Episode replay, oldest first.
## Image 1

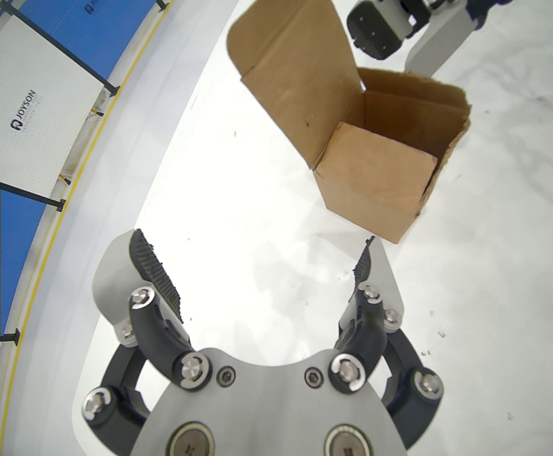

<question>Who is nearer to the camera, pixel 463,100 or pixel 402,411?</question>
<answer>Pixel 402,411, by the look of it.</answer>
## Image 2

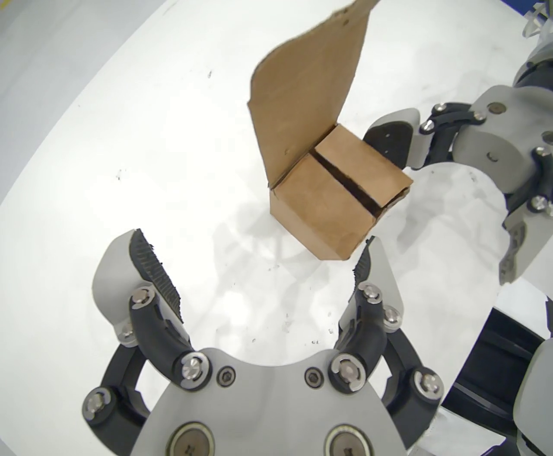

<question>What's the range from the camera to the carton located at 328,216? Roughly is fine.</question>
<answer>Close to 156 mm.</answer>
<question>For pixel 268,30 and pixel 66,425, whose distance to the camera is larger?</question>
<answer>The more distant is pixel 268,30.</answer>
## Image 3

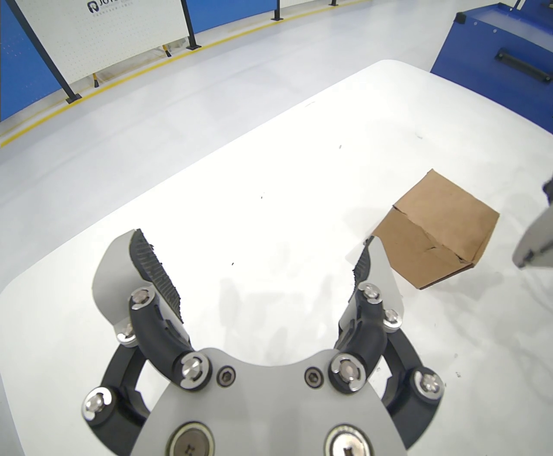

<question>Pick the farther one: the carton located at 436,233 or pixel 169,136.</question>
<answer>Pixel 169,136 is more distant.</answer>
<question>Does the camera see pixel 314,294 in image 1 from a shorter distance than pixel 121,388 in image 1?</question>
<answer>Nope</answer>
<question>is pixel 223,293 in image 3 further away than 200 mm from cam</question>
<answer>Yep</answer>
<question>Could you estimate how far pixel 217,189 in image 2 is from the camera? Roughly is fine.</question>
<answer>About 244 mm.</answer>
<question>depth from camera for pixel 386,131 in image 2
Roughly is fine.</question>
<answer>Around 154 mm.</answer>
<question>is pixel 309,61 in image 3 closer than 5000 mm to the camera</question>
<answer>Yep</answer>
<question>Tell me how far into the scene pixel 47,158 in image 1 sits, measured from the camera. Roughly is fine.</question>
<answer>About 1890 mm from the camera.</answer>
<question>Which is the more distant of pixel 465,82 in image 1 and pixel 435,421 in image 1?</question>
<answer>Pixel 465,82 in image 1 is deeper.</answer>
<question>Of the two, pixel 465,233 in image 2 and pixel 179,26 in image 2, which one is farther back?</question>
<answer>Pixel 179,26 in image 2 sits farther back.</answer>
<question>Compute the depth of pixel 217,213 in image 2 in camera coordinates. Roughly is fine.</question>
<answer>Around 240 mm.</answer>
